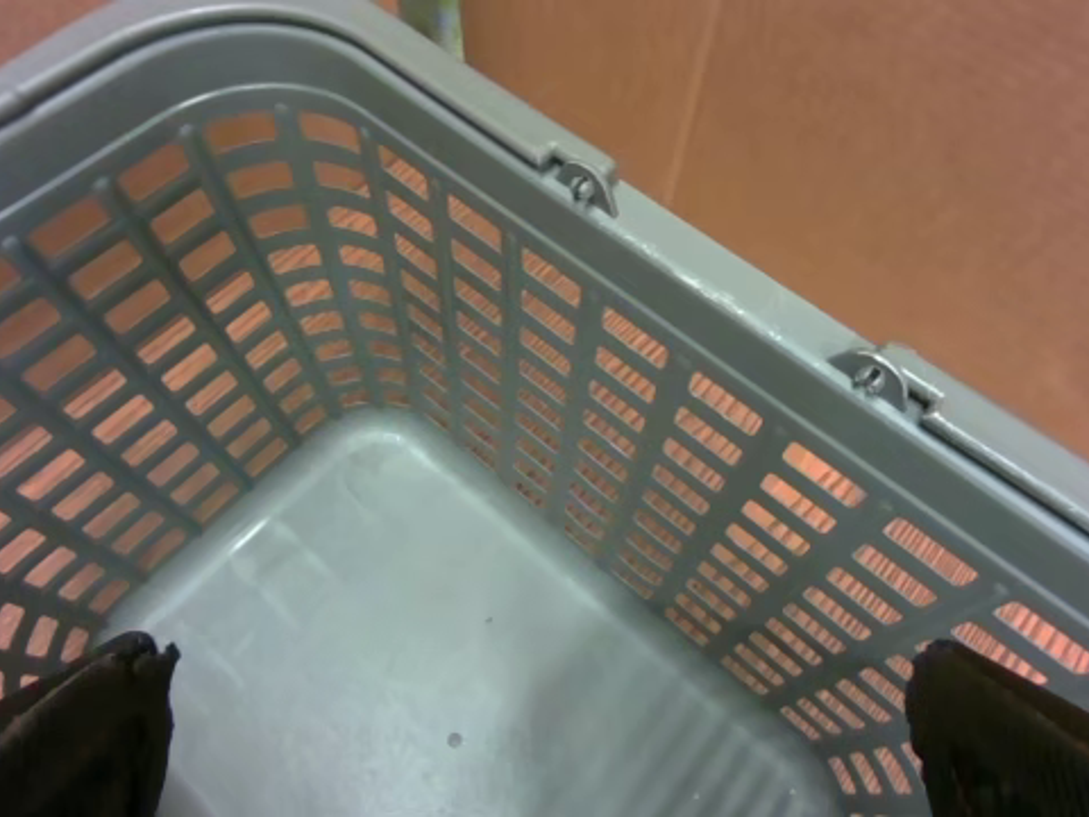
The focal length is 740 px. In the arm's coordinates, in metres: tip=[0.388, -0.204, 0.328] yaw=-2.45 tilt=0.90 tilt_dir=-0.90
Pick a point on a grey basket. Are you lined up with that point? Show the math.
Grey basket: at (243, 264)
Where the gripper would land if it went straight down: (542, 750)
Error right in the picture ≈ -0.129 m
Error up in the picture ≈ 0.180 m
Picture right, in the arm's axes = (cos(yaw), sin(yaw)) = (cos(-2.45), sin(-2.45)) = (-0.770, -0.638)
Picture up, in the arm's axes = (-sin(yaw), cos(yaw)) = (0.638, -0.770)
Move = error right * picture right + error up * picture up = -0.129 * (-0.770, -0.638) + 0.180 * (0.638, -0.770) = (0.214, -0.056) m
New position = tip + move = (0.388, -0.204) + (0.214, -0.056) = (0.602, -0.260) m
Length of the move = sqrt(0.214^2 + (-0.056)^2) = 0.221 m
Lined up (within 0.02 m)? 0.221 >= 0.02, so no
